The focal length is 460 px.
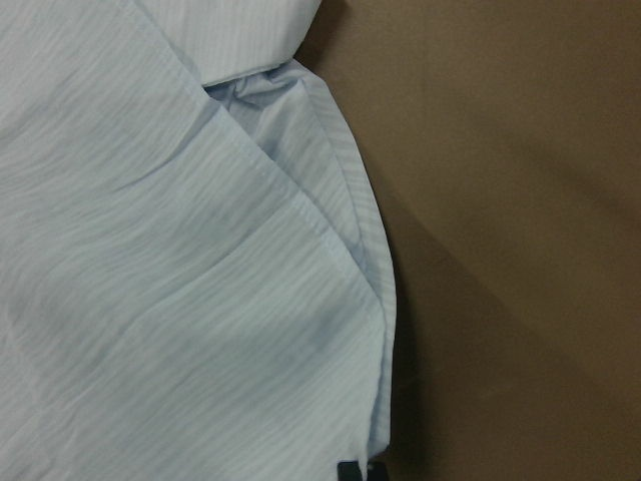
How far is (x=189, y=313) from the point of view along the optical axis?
0.196m

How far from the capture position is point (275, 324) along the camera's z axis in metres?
0.189

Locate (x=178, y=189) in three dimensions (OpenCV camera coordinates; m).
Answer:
(-0.065, -0.022, 0.210)

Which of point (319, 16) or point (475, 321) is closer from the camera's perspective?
point (475, 321)

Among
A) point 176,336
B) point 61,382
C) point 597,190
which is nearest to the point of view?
point 597,190

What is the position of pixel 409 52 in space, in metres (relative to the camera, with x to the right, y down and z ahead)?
(0.035, -0.075, 0.187)

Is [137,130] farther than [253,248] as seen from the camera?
Yes

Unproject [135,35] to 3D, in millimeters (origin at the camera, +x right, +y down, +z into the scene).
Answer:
(-90, -98, 223)

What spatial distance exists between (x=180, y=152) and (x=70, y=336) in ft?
0.323

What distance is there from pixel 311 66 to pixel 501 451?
0.564ft

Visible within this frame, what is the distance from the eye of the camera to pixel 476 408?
0.177m

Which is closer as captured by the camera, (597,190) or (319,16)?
(597,190)

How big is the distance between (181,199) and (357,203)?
0.261 feet

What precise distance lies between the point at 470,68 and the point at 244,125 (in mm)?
96

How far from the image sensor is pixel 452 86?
0.594ft

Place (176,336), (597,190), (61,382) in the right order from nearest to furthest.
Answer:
1. (597,190)
2. (176,336)
3. (61,382)

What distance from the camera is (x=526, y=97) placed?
6.81 inches

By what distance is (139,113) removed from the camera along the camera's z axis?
0.220m

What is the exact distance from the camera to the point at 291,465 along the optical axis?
17.7 cm

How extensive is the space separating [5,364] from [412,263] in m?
0.209

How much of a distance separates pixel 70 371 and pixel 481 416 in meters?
0.182

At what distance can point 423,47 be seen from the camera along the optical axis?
0.606 feet

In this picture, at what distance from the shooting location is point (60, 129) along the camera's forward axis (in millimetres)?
233
